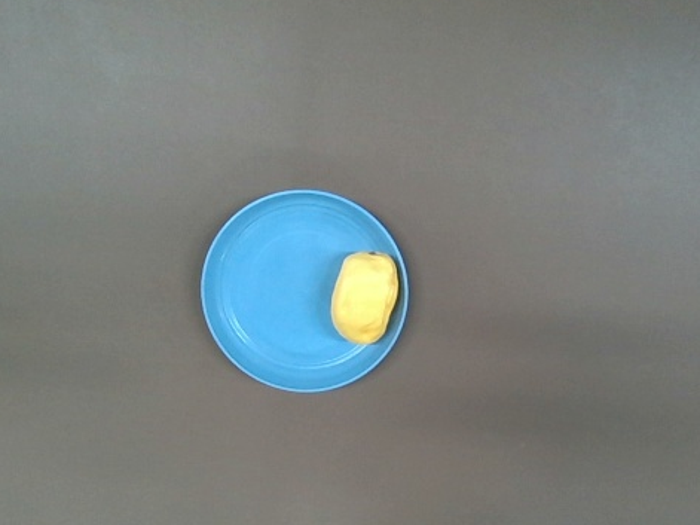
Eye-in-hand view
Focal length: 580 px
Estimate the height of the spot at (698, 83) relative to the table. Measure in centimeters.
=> roughly 0.0 centimetres
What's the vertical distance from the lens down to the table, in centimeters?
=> roughly 57.0 centimetres
